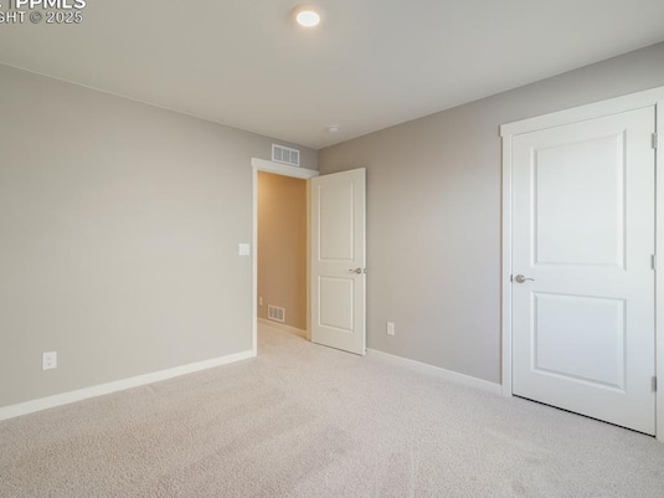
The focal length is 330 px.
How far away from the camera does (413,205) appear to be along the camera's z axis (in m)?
3.35

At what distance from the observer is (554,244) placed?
2530 millimetres

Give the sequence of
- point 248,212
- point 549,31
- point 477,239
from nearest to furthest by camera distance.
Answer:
point 549,31 < point 477,239 < point 248,212

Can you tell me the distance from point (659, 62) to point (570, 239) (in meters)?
1.20

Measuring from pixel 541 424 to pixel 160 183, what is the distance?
3.58m

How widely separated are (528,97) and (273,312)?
161 inches

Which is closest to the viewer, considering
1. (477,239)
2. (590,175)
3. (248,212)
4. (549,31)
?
(549,31)

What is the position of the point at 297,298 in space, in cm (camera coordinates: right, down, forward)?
(-49, 70, 466)

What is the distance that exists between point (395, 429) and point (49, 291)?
8.82 feet

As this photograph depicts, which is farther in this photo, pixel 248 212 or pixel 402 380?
pixel 248 212

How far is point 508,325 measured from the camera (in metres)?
2.74

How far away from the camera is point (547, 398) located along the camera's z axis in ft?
8.43

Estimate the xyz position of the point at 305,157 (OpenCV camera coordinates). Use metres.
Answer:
(-0.34, -1.18, 4.22)

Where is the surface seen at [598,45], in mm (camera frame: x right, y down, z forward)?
(1697, -1298, 2114)

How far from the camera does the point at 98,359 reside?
2675 millimetres

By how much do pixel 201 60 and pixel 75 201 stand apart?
1.48m

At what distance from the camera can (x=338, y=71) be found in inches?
94.5

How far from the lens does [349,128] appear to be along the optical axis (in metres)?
3.60

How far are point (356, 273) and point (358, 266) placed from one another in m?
0.09

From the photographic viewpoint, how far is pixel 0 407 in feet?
7.44

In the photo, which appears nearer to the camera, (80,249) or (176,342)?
(80,249)

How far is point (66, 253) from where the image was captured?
2517 millimetres

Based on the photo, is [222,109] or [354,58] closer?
[354,58]
